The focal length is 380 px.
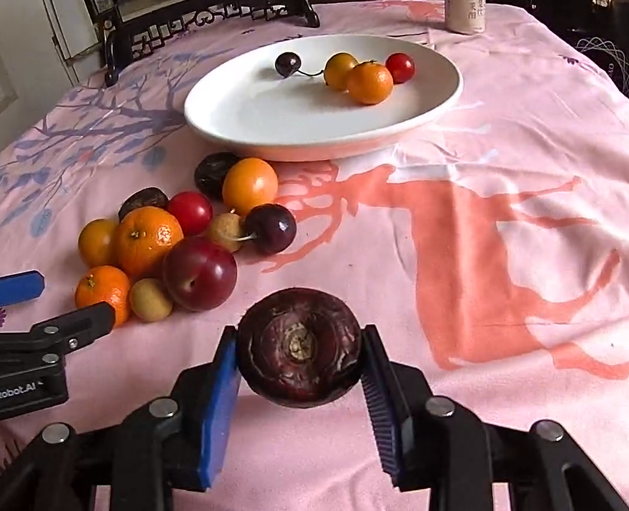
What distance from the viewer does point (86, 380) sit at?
17.2cm

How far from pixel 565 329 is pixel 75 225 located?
0.353 metres

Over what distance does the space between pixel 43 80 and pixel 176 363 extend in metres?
1.565

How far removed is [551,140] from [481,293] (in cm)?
17.4

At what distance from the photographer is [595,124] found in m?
0.261

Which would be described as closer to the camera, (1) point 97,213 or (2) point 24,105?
(1) point 97,213

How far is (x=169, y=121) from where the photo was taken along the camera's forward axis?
367mm

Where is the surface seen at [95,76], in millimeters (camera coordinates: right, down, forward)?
(-431, -351, 587)

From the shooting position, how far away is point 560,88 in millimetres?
313

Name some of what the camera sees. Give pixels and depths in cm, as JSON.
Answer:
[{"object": "cherry", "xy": [288, 63], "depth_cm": 36.8}, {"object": "drink can", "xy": [465, 3], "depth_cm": 42.6}, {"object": "dark purple wrinkled fruit", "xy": [299, 353], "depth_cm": 10.8}, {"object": "white oval plate", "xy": [248, 112], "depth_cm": 33.7}]

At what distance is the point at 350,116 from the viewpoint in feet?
1.005

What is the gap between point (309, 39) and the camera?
397 millimetres

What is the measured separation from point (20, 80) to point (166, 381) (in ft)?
5.005

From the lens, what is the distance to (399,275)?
0.651 ft

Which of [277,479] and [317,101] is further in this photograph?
[317,101]

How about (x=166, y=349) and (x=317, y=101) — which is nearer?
(x=166, y=349)

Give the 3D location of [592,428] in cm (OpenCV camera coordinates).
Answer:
(12.2, 7.7, 11.8)

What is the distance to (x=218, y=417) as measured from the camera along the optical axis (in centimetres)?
8.1
